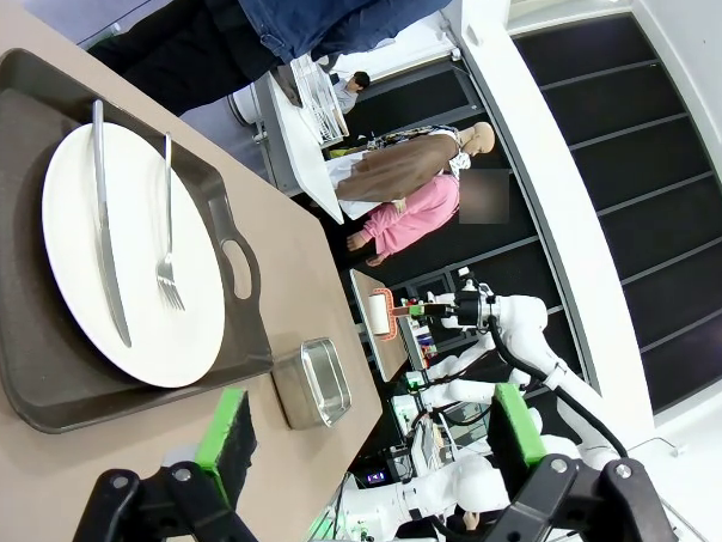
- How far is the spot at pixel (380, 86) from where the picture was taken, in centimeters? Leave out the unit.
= 520.8
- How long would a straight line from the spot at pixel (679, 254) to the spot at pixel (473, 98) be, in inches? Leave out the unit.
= 122.2
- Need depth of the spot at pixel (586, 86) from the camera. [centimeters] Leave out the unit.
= 448.6
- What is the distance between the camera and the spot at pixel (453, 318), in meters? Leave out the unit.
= 1.071
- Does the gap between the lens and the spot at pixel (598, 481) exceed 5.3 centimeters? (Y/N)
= Y
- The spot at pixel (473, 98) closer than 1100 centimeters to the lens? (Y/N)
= Y
